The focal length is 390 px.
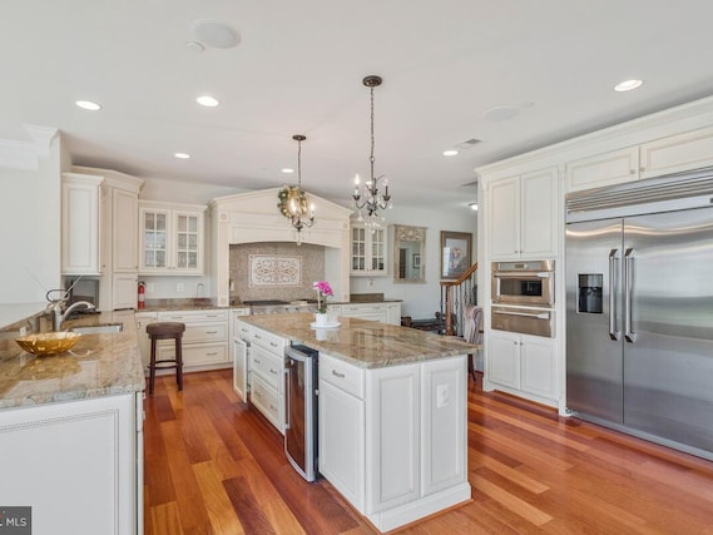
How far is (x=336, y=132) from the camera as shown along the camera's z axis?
3.58 meters

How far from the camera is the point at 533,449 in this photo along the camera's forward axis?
3002 mm

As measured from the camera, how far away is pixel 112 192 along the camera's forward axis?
4538mm

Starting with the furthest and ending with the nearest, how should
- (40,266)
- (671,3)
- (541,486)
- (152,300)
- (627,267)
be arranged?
(152,300) → (40,266) → (627,267) → (541,486) → (671,3)

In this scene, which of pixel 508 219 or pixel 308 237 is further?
pixel 308 237

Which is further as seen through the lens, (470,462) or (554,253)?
(554,253)

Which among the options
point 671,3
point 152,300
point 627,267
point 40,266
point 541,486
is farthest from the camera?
point 152,300

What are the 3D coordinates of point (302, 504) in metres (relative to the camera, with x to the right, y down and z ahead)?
(-0.31, 1.36, 2.25)

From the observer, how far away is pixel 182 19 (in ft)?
6.47

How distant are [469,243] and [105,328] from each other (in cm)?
681

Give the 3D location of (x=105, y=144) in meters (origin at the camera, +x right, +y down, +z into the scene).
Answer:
(-2.51, -1.23, 3.86)

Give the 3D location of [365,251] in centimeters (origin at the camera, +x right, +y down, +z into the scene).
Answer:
(15, -29, 689)

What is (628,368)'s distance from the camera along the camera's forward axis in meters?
3.24

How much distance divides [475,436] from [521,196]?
7.78ft

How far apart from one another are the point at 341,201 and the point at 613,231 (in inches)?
174

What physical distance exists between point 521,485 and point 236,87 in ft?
10.5

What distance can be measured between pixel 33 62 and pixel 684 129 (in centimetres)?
441

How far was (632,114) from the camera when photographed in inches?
127

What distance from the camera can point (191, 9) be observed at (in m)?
1.89

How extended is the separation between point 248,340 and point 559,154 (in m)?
3.42

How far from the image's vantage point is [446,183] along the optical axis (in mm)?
5675

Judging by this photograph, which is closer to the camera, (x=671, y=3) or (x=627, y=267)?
(x=671, y=3)

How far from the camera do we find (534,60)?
2.41 m
